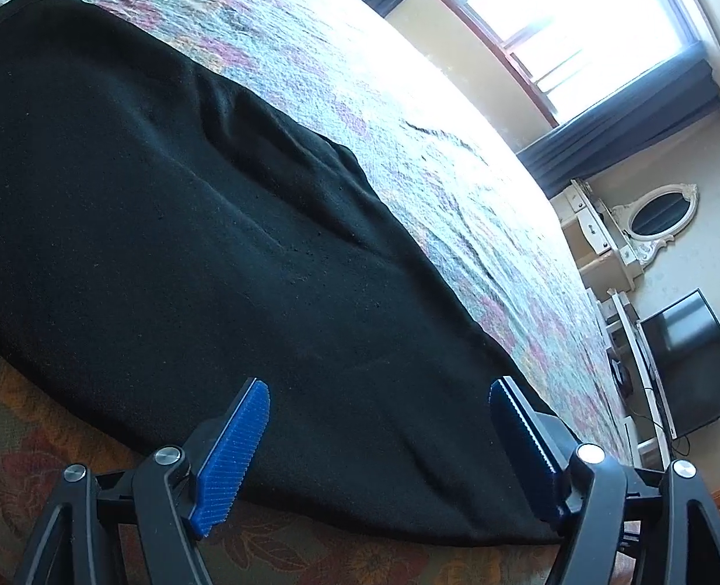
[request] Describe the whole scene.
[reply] A black cloth is spread on a floral bed cover, with two dark gripper fingers with blue ridged pads in front of it. The view is tilted, and behind the bed are a bright window with a dark blue curtain, a white dresser with an oval mirror, and a flat screen.
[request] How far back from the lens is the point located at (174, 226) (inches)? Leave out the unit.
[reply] 5.1
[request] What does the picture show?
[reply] A gripper with two blue-padded fingers is held over a black piece of cloth lying on a floral-patterned bed cover.
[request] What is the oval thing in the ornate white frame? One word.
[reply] Mirror
